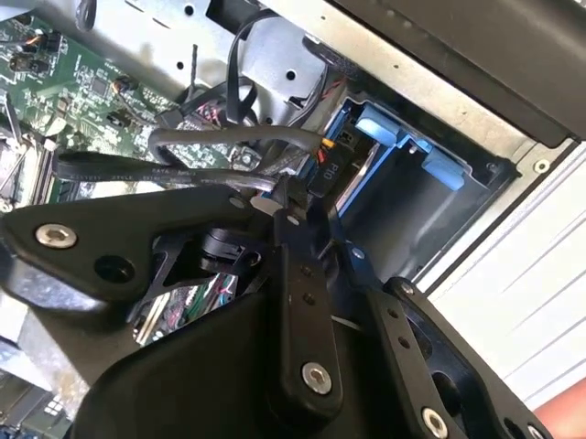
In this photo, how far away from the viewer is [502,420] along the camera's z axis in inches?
2.99

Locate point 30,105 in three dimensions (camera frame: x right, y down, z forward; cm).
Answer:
(-22.0, -9.5, 30.2)

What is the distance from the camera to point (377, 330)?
8.3 centimetres

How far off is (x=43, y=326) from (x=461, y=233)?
0.14 m

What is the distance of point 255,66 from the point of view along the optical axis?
0.19 meters

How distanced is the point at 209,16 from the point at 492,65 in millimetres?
139

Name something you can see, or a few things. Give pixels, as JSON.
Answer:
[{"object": "small black cable connector", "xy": [327, 162]}]

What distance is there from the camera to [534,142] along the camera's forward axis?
0.12 meters

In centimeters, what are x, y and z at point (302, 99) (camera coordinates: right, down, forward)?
(0.6, -6.4, 19.5)

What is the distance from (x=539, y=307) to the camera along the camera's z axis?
1.099 ft

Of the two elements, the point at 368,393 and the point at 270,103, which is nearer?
the point at 368,393

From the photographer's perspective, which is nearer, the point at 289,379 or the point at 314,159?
the point at 289,379

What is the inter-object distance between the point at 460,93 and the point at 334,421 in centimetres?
10.6

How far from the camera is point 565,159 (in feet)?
0.40

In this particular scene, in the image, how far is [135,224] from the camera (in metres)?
0.08

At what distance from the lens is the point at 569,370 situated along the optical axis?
36.2cm

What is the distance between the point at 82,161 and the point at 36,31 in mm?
218

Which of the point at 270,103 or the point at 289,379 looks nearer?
the point at 289,379
